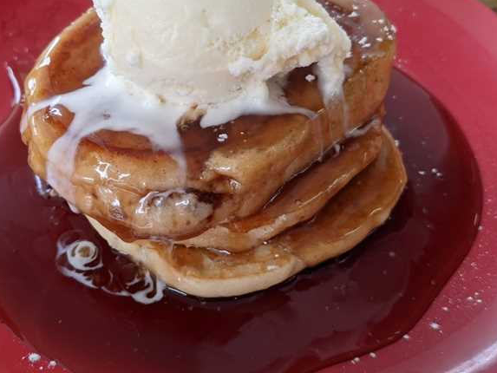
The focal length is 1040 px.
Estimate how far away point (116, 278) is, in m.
0.36
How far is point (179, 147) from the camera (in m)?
0.33
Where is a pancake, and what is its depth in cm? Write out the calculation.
Location: (210, 162)
Edge pixels: (35, 173), (387, 87)
Apparent span = √((387 − 35)² + (173 − 87)²) = 362 px
True span ≈ 11.8 cm
Depth = focal length × true span / apparent span = 1040 × 11.8 / 362 = 33.9 cm
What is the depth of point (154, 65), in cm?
33.3
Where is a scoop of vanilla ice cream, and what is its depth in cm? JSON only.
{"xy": [205, 15], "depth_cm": 32.7}
